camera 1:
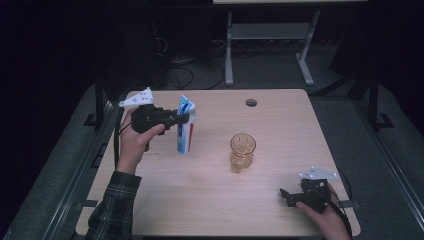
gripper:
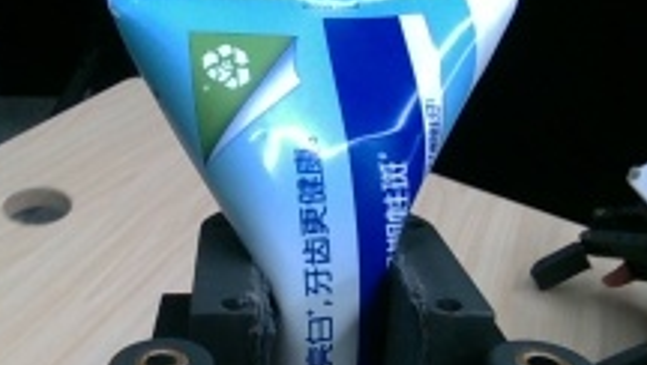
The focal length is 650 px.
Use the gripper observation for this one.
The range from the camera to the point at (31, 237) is 43.4 centimetres.
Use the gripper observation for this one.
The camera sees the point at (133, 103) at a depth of 62.1 centimetres.
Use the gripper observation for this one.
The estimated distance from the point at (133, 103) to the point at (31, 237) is 22.1 centimetres.
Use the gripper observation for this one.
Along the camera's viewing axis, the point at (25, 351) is 35.2 centimetres out.
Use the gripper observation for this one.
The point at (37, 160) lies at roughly 51.2 centimetres from the camera.
